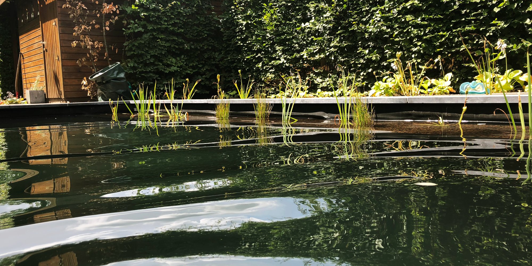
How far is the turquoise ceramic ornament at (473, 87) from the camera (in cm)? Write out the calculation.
Endpoints: (459, 90), (489, 89)
Actual size ~ 33.9 cm
Size in pixels = sqrt((489 - 459)**2 + (90 - 89)**2) = 30 px
Focal length ~ 360 px
Distance from the camera = focal length * actual size / size in pixels = 360 * 33.9 / 30 = 406.8 cm
